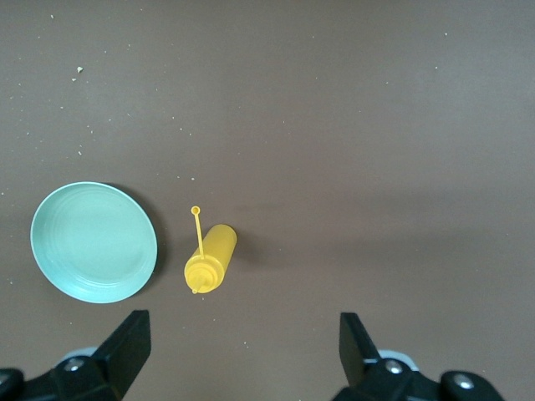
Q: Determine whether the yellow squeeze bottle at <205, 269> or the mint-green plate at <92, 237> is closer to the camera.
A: The yellow squeeze bottle
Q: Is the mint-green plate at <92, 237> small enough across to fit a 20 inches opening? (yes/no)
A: Yes
